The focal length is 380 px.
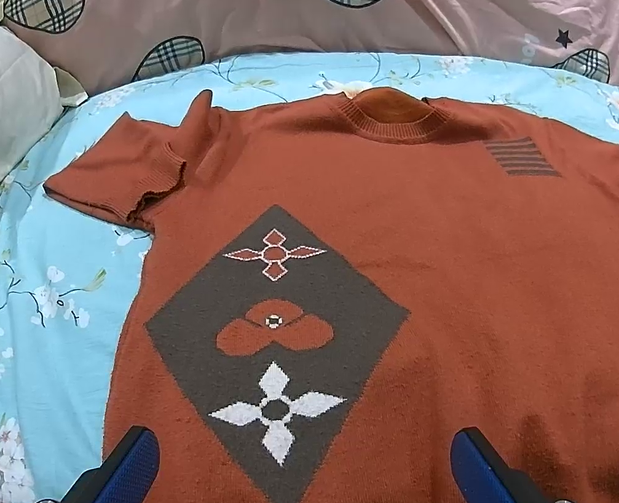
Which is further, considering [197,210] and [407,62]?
[407,62]

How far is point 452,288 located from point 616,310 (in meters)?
0.138

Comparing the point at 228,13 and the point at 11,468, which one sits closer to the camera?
the point at 11,468

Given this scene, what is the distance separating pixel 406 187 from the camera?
36.1 cm

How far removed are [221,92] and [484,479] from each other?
1.881 feet

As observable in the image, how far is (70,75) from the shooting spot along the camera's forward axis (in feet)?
1.892

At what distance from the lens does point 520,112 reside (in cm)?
46.0

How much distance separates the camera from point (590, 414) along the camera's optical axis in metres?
0.162

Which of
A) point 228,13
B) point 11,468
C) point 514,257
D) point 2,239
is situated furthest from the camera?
point 228,13

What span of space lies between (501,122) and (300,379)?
0.432 m

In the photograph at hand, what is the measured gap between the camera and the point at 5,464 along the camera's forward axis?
167 millimetres

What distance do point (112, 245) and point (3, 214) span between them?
219 mm

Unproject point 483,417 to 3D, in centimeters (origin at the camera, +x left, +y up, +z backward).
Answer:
(-9.4, -8.4, -17.2)

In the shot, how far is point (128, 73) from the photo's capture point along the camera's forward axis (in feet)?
1.975

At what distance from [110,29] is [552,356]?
0.767m

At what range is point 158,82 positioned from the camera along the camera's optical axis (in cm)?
57.8

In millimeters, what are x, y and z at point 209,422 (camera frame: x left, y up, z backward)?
(56, -93, -189)

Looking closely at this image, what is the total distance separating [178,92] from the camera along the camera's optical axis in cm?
54.6

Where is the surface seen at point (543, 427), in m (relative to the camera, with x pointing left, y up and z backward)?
(-0.128, -0.088, -0.160)

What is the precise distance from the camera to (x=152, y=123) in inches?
17.28

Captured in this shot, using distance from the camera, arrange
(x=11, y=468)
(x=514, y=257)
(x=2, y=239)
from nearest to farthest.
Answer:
(x=11, y=468) → (x=514, y=257) → (x=2, y=239)

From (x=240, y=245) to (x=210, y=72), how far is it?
0.425 m

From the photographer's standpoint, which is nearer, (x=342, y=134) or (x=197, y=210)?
(x=197, y=210)
